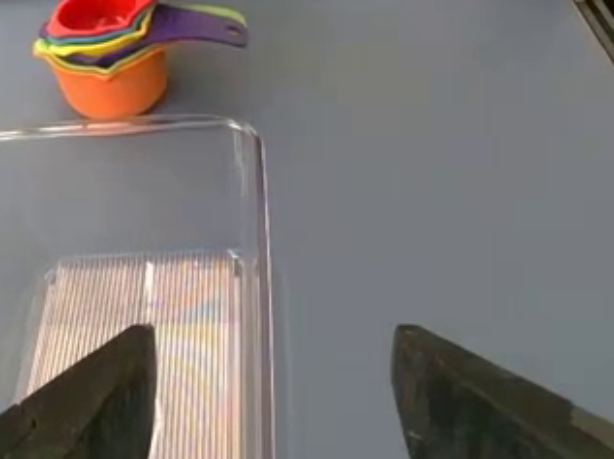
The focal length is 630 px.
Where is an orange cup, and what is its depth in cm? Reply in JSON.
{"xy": [107, 97], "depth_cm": 43.1}
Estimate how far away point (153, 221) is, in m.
0.376
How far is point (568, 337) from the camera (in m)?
0.326
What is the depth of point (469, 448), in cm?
8.0
